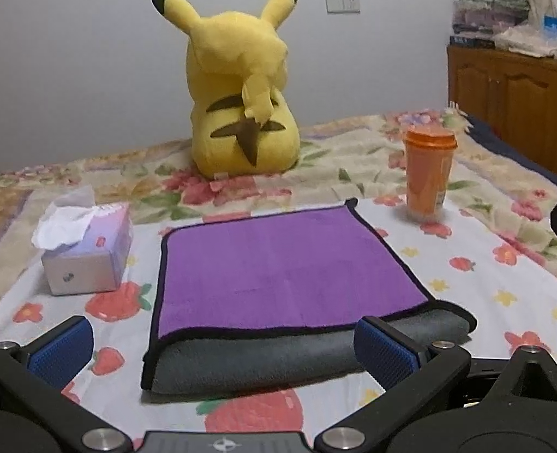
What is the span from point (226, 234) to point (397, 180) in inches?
16.06

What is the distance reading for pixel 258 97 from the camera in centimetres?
76.5

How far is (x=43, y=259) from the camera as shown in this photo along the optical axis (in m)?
0.421

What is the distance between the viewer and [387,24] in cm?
177.5

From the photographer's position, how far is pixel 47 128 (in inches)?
63.53

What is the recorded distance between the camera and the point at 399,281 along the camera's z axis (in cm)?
45.2

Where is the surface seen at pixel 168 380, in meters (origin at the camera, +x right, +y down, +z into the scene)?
(-0.085, 0.122, 0.297)

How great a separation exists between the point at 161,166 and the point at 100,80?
95.5cm

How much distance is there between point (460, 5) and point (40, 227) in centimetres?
208.4

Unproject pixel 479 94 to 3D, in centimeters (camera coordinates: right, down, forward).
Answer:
(99.4, -62.9, 173.4)

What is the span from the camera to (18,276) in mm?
499

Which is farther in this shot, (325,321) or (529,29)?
(529,29)

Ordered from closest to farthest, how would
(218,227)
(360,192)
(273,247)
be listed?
1. (273,247)
2. (218,227)
3. (360,192)

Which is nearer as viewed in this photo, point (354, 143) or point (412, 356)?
point (412, 356)

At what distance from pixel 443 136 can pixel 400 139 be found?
0.544 m

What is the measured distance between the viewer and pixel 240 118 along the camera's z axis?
0.793 meters

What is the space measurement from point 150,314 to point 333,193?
445 millimetres

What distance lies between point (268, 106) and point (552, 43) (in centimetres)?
138.2

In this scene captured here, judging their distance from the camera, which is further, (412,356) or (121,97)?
(121,97)

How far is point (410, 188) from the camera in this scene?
591mm

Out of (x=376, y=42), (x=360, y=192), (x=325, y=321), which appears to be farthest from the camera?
(x=376, y=42)

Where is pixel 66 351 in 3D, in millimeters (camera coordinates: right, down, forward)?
(-65, 40, 110)

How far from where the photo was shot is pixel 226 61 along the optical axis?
0.742 metres
